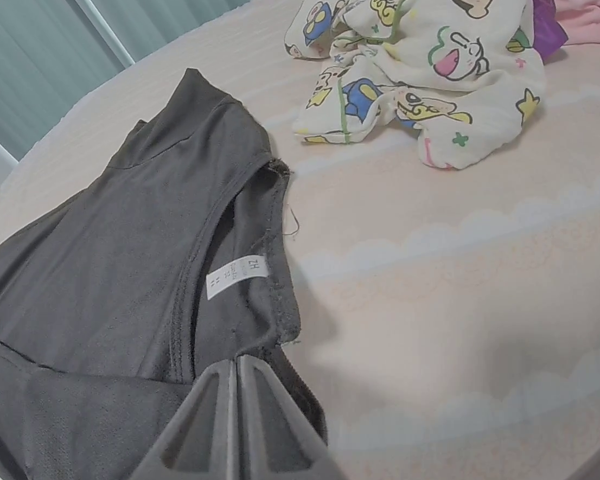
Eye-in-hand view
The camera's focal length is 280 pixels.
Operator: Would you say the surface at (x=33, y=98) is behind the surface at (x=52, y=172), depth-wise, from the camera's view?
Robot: yep
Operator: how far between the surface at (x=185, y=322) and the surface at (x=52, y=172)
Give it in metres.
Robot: 0.571 m
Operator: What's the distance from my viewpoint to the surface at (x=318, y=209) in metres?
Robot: 0.167 m
